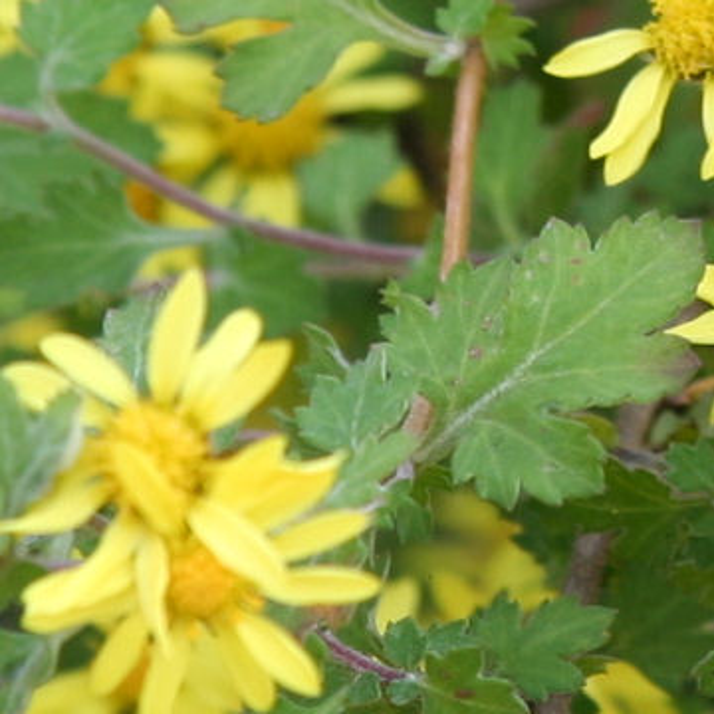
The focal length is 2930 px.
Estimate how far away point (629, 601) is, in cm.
28.1
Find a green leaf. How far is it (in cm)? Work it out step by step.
Position in the image: (544, 354)
Edges: (421, 453), (695, 238)
Apparent size = sqrt((695 - 421)**2 + (453 - 238)**2) = 348 px
Physical size ~ 3.0 cm
Depth = focal length * physical size / apparent size = 2930 * 3.0 / 348 = 25.3 cm
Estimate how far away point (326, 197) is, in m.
0.366
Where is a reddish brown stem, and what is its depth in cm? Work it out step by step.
Position in the image: (463, 159)
Edges: (445, 278), (475, 44)
Apparent size = sqrt((475 - 445)**2 + (278 - 44)**2) = 236 px
Physical size ~ 2.3 cm
Depth = focal length * physical size / apparent size = 2930 * 2.3 / 236 = 28.6 cm
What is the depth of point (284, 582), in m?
0.217
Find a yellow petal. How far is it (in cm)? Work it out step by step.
Position in the image: (175, 336)
Edges: (159, 403), (193, 270)
Apparent size = sqrt((193 - 159)**2 + (403 - 270)**2) = 137 px
Physical size ~ 1.1 cm
Depth = focal length * physical size / apparent size = 2930 * 1.1 / 137 = 23.5 cm
